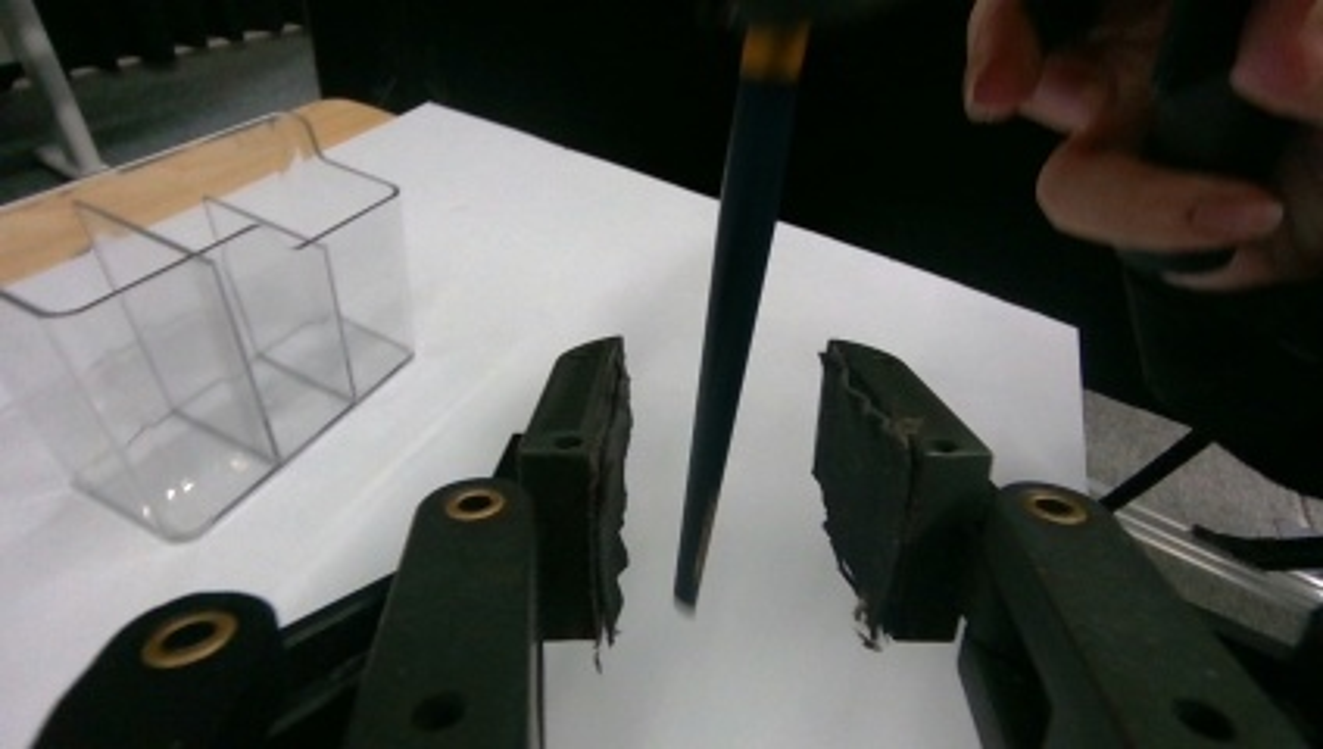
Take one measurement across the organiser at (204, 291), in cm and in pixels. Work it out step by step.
Physical size ≈ 11.8 cm
Edges: (156, 158), (264, 474)
Apparent size = sqrt((264 - 156)^2 + (474 - 158)^2) = 334 px
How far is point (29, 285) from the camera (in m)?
0.204
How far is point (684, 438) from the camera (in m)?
0.312
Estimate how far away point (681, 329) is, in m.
0.372
